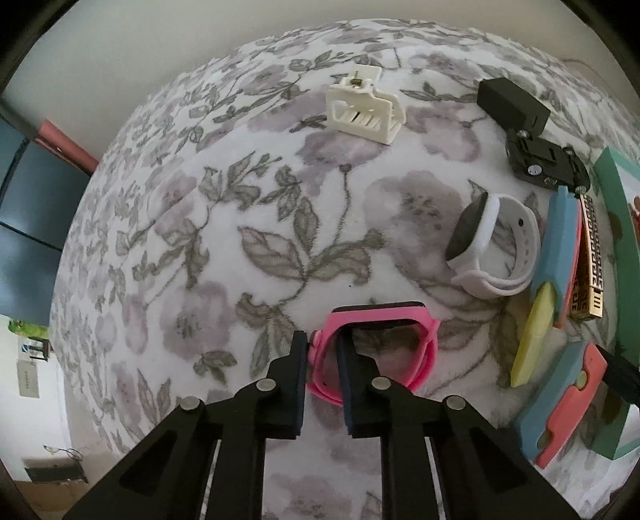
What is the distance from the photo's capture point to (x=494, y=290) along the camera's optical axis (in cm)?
8.9

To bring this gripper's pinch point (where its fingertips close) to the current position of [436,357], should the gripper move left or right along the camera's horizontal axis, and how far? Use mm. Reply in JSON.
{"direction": "right", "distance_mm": 60}

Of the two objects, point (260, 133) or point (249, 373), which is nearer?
point (249, 373)

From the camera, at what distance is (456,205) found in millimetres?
126

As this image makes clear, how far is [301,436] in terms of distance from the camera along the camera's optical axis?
0.386ft

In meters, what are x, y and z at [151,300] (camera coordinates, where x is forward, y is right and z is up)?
(0.178, -0.146, -0.022)

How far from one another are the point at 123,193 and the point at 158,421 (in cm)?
31.0

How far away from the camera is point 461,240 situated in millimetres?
105

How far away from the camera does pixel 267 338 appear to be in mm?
138

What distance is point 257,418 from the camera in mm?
66

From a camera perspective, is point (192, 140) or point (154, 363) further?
point (192, 140)

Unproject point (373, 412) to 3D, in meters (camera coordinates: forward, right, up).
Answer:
(0.069, 0.018, -0.045)

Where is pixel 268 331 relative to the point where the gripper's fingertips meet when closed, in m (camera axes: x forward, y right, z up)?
(0.009, -0.029, 0.001)

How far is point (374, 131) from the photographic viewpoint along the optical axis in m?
0.145

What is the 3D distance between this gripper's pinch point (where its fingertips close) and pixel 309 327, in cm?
0.8

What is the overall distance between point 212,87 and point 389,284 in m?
0.377

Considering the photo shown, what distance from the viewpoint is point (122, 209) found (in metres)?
0.245

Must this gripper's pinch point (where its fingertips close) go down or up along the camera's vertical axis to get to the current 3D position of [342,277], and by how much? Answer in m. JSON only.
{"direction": "up", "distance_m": 0.033}

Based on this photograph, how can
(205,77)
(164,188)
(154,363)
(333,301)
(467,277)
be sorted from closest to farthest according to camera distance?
(467,277), (333,301), (154,363), (164,188), (205,77)

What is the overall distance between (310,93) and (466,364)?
228mm

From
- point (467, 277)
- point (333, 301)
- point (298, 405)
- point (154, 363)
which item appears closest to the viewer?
point (298, 405)

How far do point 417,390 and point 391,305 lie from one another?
0.158ft

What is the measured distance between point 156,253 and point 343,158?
181 millimetres

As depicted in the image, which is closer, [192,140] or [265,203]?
[265,203]

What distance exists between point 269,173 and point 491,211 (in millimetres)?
150

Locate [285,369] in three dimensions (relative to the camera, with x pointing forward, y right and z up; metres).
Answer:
(0.093, -0.014, -0.038)

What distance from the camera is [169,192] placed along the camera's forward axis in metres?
0.200
